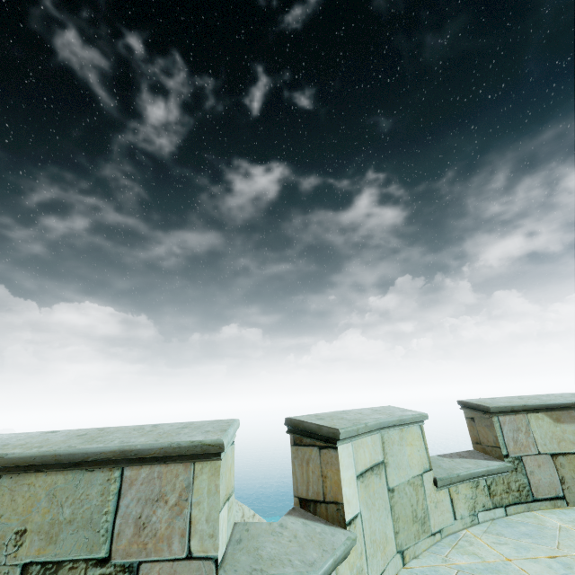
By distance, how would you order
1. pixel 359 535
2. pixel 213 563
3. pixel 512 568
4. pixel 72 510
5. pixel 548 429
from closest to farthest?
pixel 213 563
pixel 72 510
pixel 359 535
pixel 512 568
pixel 548 429

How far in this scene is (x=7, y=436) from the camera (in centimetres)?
270

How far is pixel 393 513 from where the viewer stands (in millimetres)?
3205

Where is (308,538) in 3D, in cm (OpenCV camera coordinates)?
(17, 200, 229)

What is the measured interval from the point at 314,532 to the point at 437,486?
2.31 metres

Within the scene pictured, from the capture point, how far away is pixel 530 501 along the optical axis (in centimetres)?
425

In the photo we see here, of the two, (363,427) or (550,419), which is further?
(550,419)

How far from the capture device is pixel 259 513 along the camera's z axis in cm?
6838

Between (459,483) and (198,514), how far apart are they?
3.77 m

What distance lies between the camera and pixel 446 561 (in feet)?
10.2

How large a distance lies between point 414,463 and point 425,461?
27 centimetres

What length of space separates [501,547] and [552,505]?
1.78 metres

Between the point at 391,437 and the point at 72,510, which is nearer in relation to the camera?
the point at 72,510

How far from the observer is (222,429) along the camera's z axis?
2479mm

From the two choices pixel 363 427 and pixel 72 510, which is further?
pixel 363 427

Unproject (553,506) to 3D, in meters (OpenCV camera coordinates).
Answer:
(3.95, 3.24, 4.26)

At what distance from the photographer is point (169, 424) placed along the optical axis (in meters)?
2.75

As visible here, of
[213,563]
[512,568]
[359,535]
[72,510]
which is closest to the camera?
[213,563]

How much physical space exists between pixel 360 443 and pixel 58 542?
262 centimetres

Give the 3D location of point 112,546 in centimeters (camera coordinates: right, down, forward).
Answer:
(-123, 182, 202)

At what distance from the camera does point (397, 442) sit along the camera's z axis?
143 inches

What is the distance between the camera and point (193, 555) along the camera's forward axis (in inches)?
78.4

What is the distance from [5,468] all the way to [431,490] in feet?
14.8
